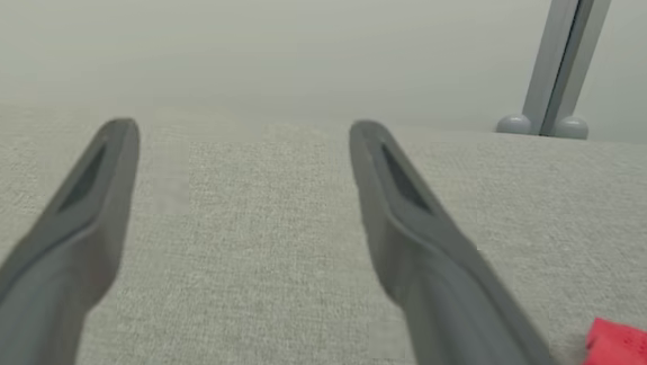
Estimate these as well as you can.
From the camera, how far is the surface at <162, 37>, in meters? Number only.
0.69

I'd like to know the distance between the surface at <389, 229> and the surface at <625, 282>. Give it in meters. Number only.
0.25

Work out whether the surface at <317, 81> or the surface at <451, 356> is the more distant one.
surface at <317, 81>

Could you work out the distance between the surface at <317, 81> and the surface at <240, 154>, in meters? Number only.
0.36

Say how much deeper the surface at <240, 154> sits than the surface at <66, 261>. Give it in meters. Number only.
0.30

